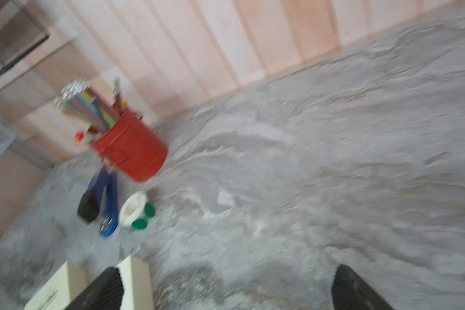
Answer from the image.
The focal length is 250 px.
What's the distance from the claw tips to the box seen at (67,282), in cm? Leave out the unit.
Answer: 38
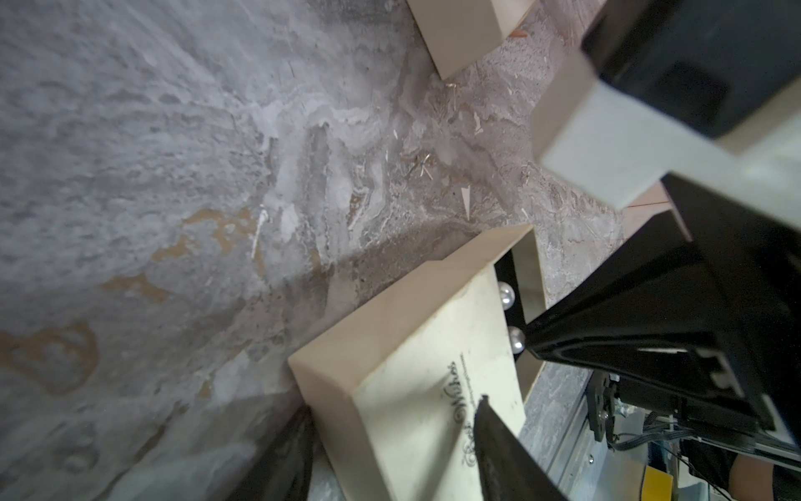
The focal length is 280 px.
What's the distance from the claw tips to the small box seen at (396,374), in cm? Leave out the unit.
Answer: 3
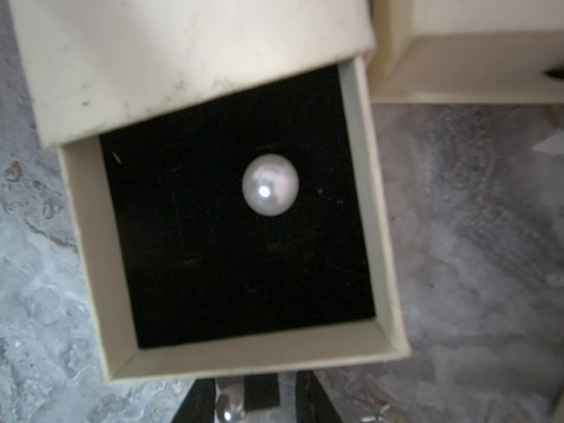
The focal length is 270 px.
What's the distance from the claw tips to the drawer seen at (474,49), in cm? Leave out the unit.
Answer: 10
